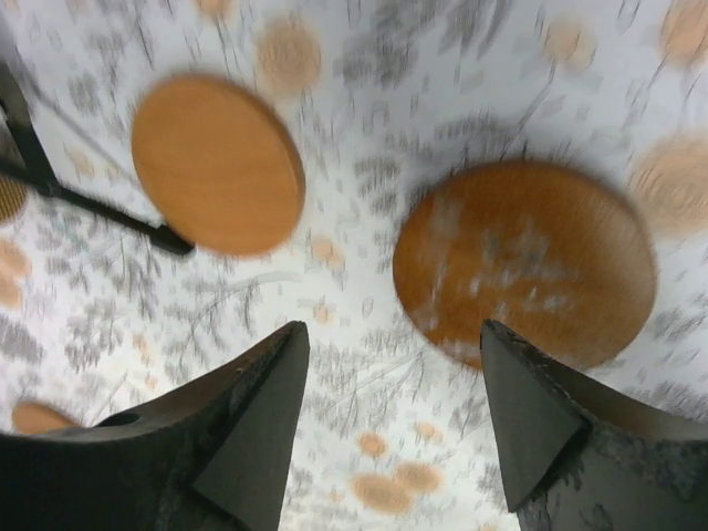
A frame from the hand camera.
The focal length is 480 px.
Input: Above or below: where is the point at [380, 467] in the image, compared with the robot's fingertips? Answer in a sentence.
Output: The point at [380, 467] appears below the robot's fingertips in the image.
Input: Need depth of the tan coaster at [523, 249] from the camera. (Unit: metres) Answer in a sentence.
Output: The camera is 0.19 metres from the tan coaster at [523, 249].
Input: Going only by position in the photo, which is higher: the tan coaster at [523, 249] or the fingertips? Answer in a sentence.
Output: In the photo, the tan coaster at [523, 249] appears higher than the fingertips.
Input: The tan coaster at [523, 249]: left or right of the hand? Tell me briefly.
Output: Right, that's it.
